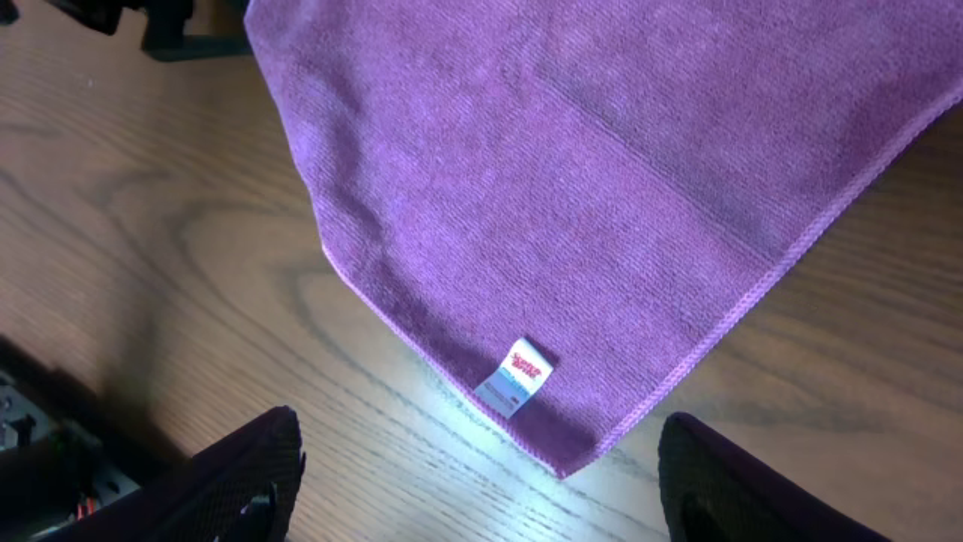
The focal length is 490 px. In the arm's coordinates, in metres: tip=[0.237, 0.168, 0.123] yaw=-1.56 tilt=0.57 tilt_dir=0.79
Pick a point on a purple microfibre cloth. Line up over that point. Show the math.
Purple microfibre cloth: at (583, 163)
Where the gripper would land: (602, 339)
Gap right in the picture ≈ -0.009 m
Gap up in the picture ≈ 0.078 m
Picture right, in the arm's axes = (cos(yaw), sin(yaw)) = (cos(-1.56), sin(-1.56)) = (0.011, -1.000)
Picture up, in the arm's axes = (-sin(yaw), cos(yaw)) = (1.000, 0.011)
Move = gap right * picture right + gap up * picture up = -0.009 * (0.011, -1.000) + 0.078 * (1.000, 0.011) = (0.078, 0.010) m
Goal = tip + move = (0.237, 0.168) + (0.078, 0.010) = (0.315, 0.178) m
Length of the move = sqrt(0.078^2 + 0.010^2) = 0.079 m
Already lined up (within 0.02 m)? 0.079 >= 0.02, so no
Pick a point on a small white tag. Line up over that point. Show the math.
Small white tag: at (516, 381)
Where the gripper would land: (602, 339)
Gap right in the picture ≈ -0.039 m
Gap up in the picture ≈ -0.023 m
Picture right, in the arm's axes = (cos(yaw), sin(yaw)) = (cos(-1.56), sin(-1.56)) = (0.011, -1.000)
Picture up, in the arm's axes = (-sin(yaw), cos(yaw)) = (1.000, 0.011)
Move = gap right * picture right + gap up * picture up = -0.039 * (0.011, -1.000) + (-0.023) * (1.000, 0.011) = (-0.023, 0.039) m
Goal = tip + move = (0.237, 0.168) + (-0.023, 0.039) = (0.214, 0.207) m
Length of the move = sqrt((-0.023)^2 + 0.039^2) = 0.045 m
Already lined up (within 0.02 m)? 0.045 >= 0.02, so no
